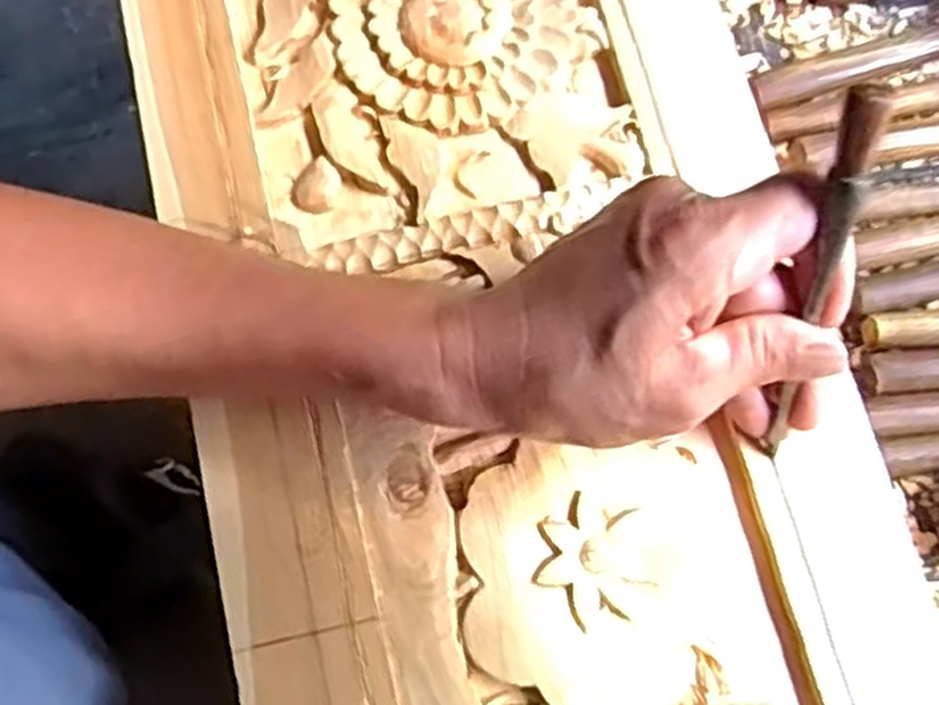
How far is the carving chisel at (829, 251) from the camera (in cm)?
30.4
